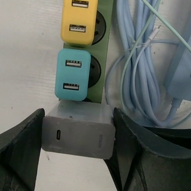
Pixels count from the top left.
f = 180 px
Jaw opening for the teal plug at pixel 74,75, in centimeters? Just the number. 2.6
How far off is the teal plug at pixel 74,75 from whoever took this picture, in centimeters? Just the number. 14.1
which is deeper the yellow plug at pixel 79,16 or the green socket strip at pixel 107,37 green socket strip
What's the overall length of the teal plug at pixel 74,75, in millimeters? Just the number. 40
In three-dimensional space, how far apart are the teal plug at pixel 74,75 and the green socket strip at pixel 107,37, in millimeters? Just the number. 65
